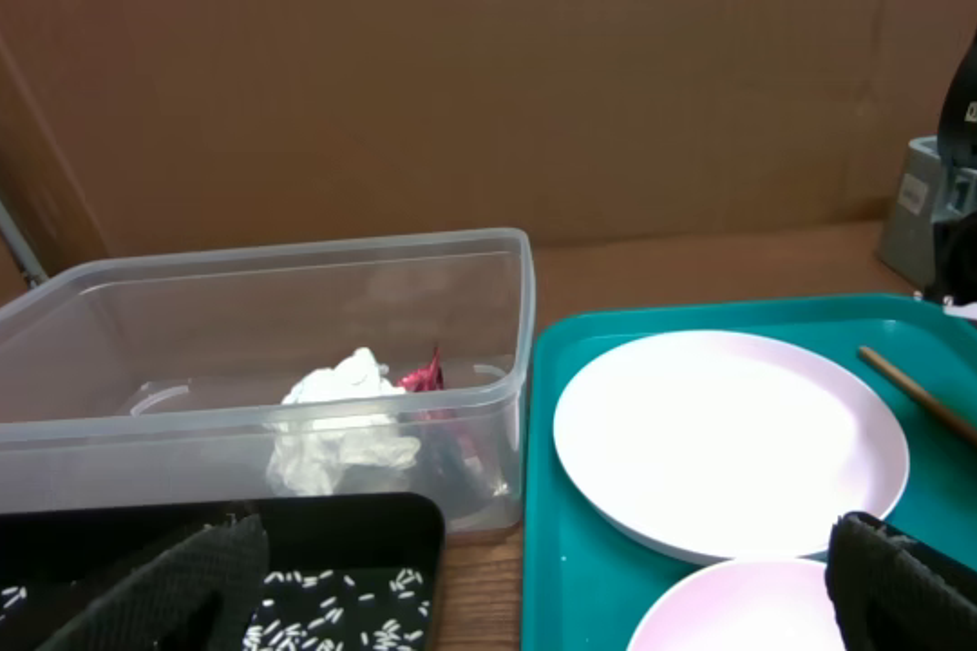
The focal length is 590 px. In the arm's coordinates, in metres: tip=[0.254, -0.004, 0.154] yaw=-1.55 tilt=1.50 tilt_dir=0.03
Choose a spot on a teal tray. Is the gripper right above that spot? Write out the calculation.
Teal tray: pixel (597, 577)
Going straight down, the gripper lands: below the picture
Gap right in the picture ≈ 0.013 m
Gap up in the picture ≈ 0.112 m
Picture right, in the arm's axes = (cos(yaw), sin(yaw)) = (cos(-1.55), sin(-1.55)) = (0.021, -1.000)
Picture up, in the arm's axes = (-sin(yaw), cos(yaw)) = (1.000, 0.021)
Move = gap right × picture right + gap up × picture up = 0.013 × (0.021, -1.000) + 0.112 × (1.000, 0.021) = (0.112, -0.011) m
New position = tip + move = (0.254, -0.004) + (0.112, -0.011) = (0.366, -0.015) m
Distance to move = √(0.112² + (-0.011)²) = 0.113 m
Lined up (within 0.02 m)? 0.113 ≥ 0.02, so no
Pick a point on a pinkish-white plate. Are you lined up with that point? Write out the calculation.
Pinkish-white plate: pixel (751, 604)
Going straight down, the gripper lands: below the picture
Gap right in the picture ≈ 0.069 m
Gap up in the picture ≈ 0.072 m
Picture right, in the arm's axes = (cos(yaw), sin(yaw)) = (cos(-1.55), sin(-1.55)) = (0.021, -1.000)
Picture up, in the arm's axes = (-sin(yaw), cos(yaw)) = (1.000, 0.021)
Move = gap right × picture right + gap up × picture up = 0.069 × (0.021, -1.000) + 0.072 × (1.000, 0.021) = (0.073, -0.067) m
New position = tip + move = (0.254, -0.004) + (0.073, -0.067) = (0.327, -0.071) m
Distance to move = √(0.073² + (-0.067)²) = 0.099 m
Lined up (within 0.02 m)? 0.099 ≥ 0.02, so no
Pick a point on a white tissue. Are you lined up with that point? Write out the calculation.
White tissue: pixel (324, 445)
Going straight down, the gripper lands: below the picture
Gap right in the picture ≈ -0.102 m
Gap up in the picture ≈ 0.127 m
Picture right, in the arm's axes = (cos(yaw), sin(yaw)) = (cos(-1.55), sin(-1.55)) = (0.021, -1.000)
Picture up, in the arm's axes = (-sin(yaw), cos(yaw)) = (1.000, 0.021)
Move = gap right × picture right + gap up × picture up = -0.102 × (0.021, -1.000) + 0.127 × (1.000, 0.021) = (0.125, 0.105) m
New position = tip + move = (0.254, -0.004) + (0.125, 0.105) = (0.379, 0.101) m
Distance to move = √(0.125² + 0.105²) = 0.163 m
Lined up (within 0.02 m)? 0.163 ≥ 0.02, so no
